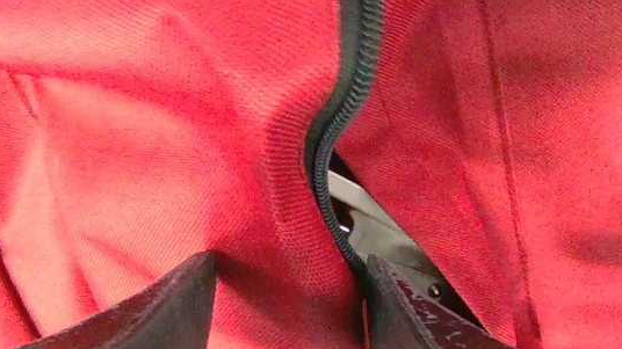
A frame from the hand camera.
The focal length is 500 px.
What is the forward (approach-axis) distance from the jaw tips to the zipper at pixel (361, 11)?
2.3 cm

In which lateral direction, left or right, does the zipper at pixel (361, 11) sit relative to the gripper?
right

